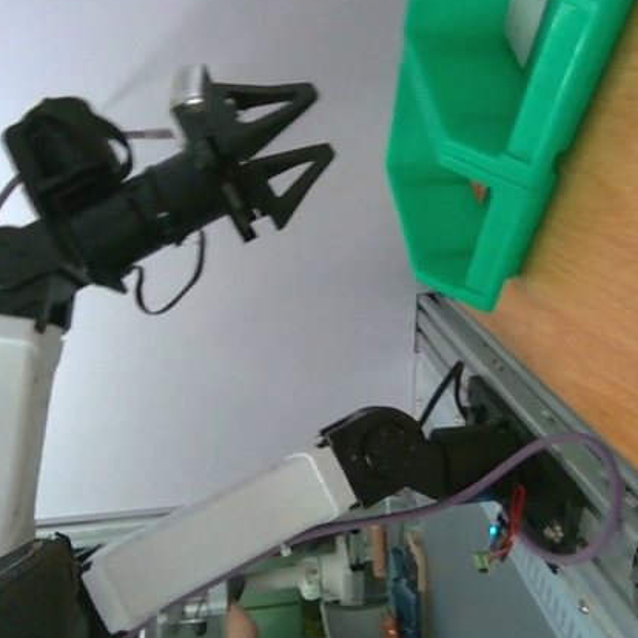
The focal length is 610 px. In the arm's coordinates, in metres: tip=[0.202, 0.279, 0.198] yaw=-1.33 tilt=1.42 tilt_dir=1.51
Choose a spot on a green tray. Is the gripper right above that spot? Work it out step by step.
Green tray: pixel (483, 119)
Spot straight below the gripper: right of the image
Error right in the image ≈ -0.305 m
Error up in the image ≈ 0.138 m
Image right, in the arm's axes = (cos(yaw), sin(yaw)) = (cos(-1.33), sin(-1.33)) = (0.238, -0.971)
Image up, in the arm's axes = (-sin(yaw), cos(yaw)) = (0.971, 0.238)
Move = error right × image right + error up × image up = -0.305 × (0.238, -0.971) + 0.138 × (0.971, 0.238) = (0.061, 0.329) m
Goal = tip + move = (0.202, 0.279) + (0.061, 0.329) = (0.263, 0.608) m
Length of the move = √(0.061² + 0.329²) = 0.335 m
Lined up (within 0.02 m)? 0.335 ≥ 0.02, so no
